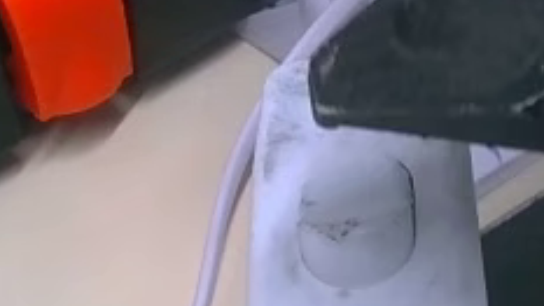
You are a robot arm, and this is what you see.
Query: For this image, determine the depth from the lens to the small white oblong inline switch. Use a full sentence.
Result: Relative to the camera, the small white oblong inline switch sits at a depth of 9.1 centimetres.
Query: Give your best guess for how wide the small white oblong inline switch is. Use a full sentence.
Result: A grasp on the small white oblong inline switch requires a jaw opening of about 1.1 centimetres.
